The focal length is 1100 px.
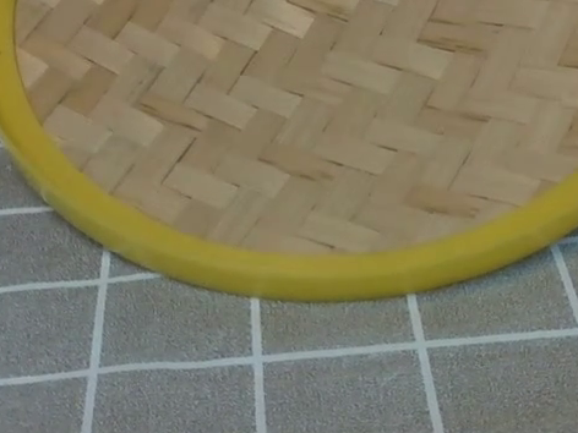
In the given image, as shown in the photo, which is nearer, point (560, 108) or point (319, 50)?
point (560, 108)

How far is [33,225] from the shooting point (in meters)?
0.37

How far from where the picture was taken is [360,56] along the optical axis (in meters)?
0.41

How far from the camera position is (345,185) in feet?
1.20

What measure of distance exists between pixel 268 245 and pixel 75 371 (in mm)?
71

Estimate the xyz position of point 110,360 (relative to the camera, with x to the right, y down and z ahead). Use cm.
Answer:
(-5.2, 4.2, 32.1)

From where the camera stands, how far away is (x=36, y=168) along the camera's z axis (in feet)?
1.18

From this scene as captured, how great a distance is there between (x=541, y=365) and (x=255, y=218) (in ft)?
0.34

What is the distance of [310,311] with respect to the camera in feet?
1.09

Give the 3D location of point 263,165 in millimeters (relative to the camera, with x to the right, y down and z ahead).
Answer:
(-8, -17, 374)

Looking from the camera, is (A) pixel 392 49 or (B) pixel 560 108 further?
(A) pixel 392 49

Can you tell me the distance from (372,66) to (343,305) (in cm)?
10.9

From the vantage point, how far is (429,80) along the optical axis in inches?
15.61

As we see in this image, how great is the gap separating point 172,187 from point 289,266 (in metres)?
0.06

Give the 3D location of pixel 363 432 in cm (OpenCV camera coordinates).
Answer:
(2.0, 5.8, 29.5)

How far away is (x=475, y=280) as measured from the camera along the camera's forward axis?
338mm

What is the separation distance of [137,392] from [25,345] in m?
0.04

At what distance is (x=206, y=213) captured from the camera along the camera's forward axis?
35.8 centimetres

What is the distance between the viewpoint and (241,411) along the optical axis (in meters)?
0.30

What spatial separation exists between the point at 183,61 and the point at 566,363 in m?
0.18
